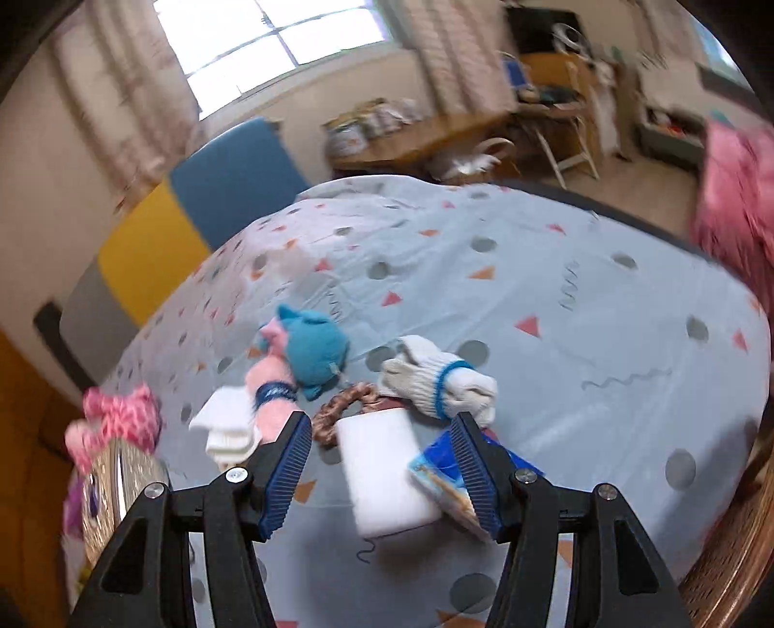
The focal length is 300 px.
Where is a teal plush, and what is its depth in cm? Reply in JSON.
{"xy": [318, 345], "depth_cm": 27.1}
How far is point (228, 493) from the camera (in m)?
0.063
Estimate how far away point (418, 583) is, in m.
0.148
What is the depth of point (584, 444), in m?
0.164
